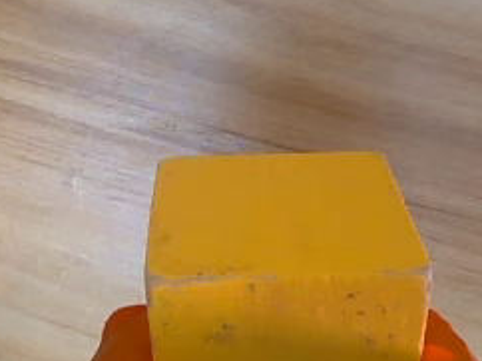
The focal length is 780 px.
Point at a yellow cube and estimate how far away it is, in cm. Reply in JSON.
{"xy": [287, 260], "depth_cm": 11.0}
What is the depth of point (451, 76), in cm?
21.5
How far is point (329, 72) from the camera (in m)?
0.22
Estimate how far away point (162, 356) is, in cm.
11.4
